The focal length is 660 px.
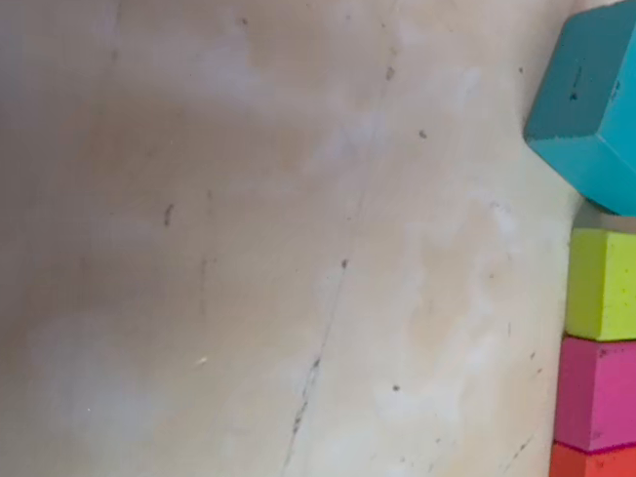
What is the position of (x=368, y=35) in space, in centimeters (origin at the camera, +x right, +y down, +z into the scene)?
(1.2, -4.3, 15.5)

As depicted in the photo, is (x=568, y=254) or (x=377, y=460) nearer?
(x=377, y=460)

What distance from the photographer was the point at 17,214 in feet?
0.431

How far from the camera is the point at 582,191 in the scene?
182mm

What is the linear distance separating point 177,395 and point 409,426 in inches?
2.07

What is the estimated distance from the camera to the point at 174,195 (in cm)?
14.1

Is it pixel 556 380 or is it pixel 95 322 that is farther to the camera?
pixel 556 380

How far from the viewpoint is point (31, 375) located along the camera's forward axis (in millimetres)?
134

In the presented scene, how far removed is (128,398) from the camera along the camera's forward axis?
13.9 centimetres

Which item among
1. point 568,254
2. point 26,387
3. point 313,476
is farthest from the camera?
point 568,254

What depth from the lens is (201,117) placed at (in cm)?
14.2

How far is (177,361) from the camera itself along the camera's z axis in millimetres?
142

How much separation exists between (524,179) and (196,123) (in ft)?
0.275

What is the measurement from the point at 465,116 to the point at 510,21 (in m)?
0.030

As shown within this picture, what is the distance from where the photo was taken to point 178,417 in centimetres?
14.3

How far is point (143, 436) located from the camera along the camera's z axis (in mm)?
141

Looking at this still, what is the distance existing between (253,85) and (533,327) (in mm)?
94

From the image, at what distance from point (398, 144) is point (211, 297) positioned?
0.051m

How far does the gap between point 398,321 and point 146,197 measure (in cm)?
5.8

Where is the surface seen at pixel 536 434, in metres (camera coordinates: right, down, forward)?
(0.061, 0.053, 0.181)

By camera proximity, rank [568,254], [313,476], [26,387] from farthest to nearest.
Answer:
[568,254] > [313,476] > [26,387]

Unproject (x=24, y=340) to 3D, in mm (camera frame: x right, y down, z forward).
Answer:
(-44, 15, 133)
